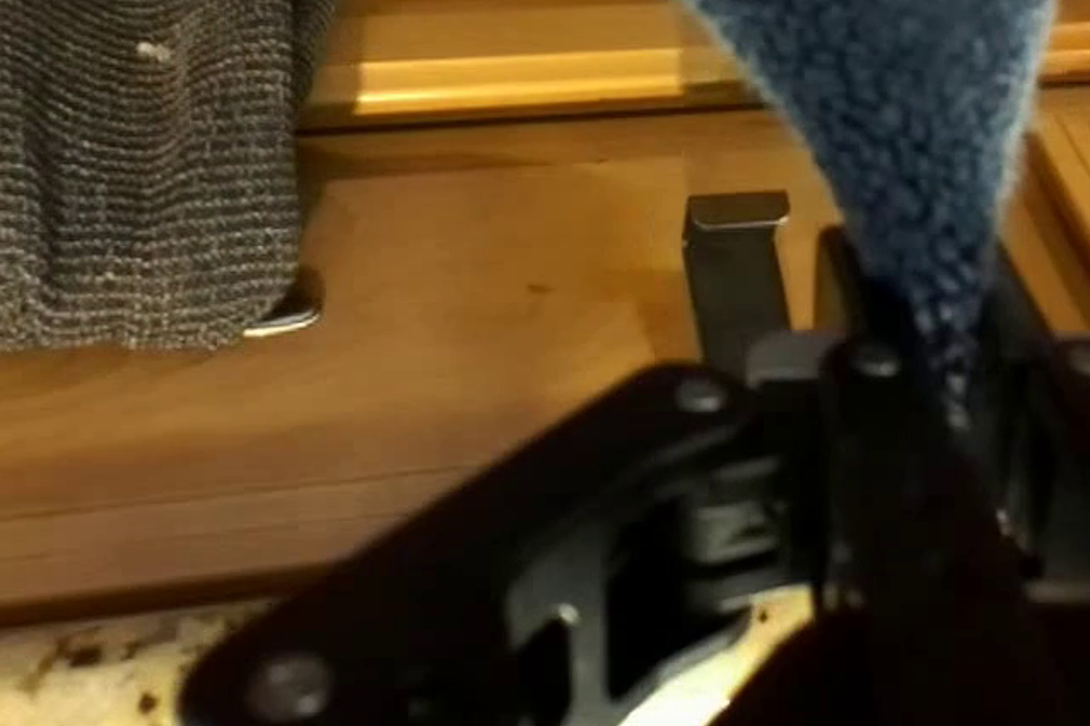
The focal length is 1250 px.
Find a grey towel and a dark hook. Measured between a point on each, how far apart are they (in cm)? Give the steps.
Grey towel: at (135, 17), depth ≈ 34.6 cm
Dark hook: at (738, 275), depth ≈ 32.6 cm
Difference in the image plane ≈ 18.0 cm
Depth difference = 34.6 - 32.6 = 2.0 cm
Total distance = sqrt(difference in the image plane^2 + depth difference^2) = sqrt(18.0^2 + 2.0^2) = 18.1 cm
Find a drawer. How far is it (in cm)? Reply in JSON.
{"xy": [494, 224], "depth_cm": 36.0}
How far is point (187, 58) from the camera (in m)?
0.331
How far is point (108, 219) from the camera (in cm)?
30.7
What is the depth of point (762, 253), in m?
0.333
